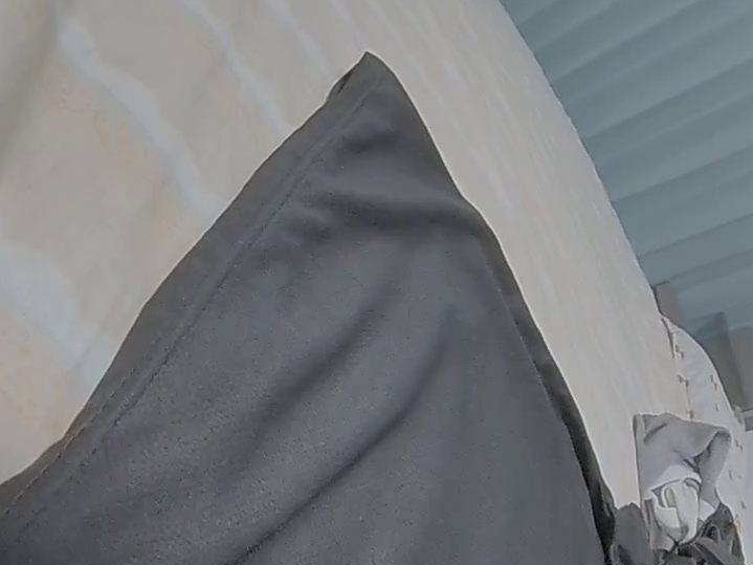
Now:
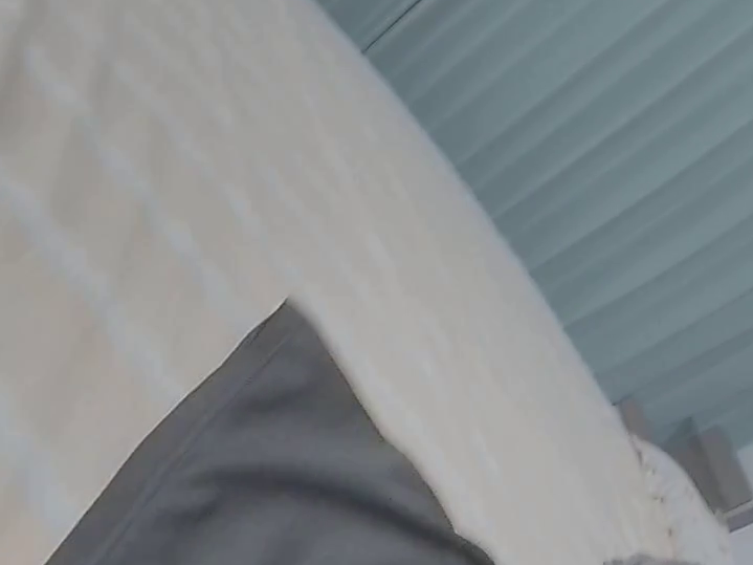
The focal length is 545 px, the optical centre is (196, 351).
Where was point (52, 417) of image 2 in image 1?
[189, 126]
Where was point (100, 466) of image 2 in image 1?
[231, 177]
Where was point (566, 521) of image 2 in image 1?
[606, 363]
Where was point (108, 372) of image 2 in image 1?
[232, 101]
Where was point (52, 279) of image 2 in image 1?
[177, 14]
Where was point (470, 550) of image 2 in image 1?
[535, 340]
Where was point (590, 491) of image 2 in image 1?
[626, 347]
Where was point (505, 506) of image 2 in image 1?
[558, 327]
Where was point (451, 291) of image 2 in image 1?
[513, 126]
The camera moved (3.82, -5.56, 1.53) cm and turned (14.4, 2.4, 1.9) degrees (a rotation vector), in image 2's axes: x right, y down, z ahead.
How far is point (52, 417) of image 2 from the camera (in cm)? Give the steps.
Match in image 1: (189, 126)
Lens distortion: too large to triangulate
Estimated depth ≈ 19.1 cm
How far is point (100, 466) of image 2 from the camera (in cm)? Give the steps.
Match in image 1: (231, 177)
Lens distortion: small
With the camera's turn undone = (231, 177) rotated by (-14.4, -2.4, -1.9) degrees = (204, 319)
Shift in y = 319 − 466 = -147 px
Pixels from centre = 319 − 351 = -32 px
Depth = (focal length × move down − pixels from centre × move ahead) ÷ shift = (545 × (-5.56) − (-32) × 1.53) ÷ (-147) = (-3030.2 − (-48.96)) ÷ (-147) = -2981.24 ÷ (-147) = 20.3 cm
